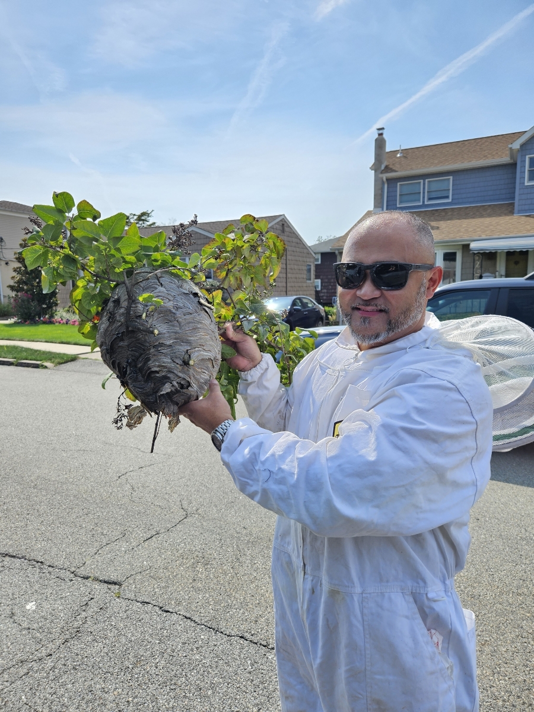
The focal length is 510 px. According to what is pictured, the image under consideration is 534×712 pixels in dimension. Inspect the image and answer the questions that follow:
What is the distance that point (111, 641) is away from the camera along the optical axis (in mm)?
2789

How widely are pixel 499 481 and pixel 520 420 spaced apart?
3.34 meters

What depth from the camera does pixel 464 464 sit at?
1.37 m

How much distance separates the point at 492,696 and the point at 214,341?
7.40 ft

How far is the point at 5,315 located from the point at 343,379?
26033 mm

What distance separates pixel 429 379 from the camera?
1.36 m

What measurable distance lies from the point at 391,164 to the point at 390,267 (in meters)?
21.3

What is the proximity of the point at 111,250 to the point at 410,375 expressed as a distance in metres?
0.94

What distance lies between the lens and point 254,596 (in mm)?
3176

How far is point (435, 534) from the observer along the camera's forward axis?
1497mm

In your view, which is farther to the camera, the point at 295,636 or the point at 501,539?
the point at 501,539

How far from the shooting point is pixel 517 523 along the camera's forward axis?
414 centimetres

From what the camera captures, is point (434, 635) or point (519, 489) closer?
point (434, 635)

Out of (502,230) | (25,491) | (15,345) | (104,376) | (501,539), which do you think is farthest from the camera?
(502,230)

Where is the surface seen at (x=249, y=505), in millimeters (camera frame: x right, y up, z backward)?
(-152, -1299, -4418)

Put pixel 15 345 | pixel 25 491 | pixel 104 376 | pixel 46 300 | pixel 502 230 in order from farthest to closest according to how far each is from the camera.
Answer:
pixel 46 300 → pixel 502 230 → pixel 15 345 → pixel 104 376 → pixel 25 491

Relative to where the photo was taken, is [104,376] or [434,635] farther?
[104,376]

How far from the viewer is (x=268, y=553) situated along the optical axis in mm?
3648

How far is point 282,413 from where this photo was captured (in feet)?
6.61

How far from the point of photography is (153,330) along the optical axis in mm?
1505

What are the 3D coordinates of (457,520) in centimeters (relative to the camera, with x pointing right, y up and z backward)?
(55, -47, -147)

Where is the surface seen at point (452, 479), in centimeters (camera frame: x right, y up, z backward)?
(49, -32, -134)

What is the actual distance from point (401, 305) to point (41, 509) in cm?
389
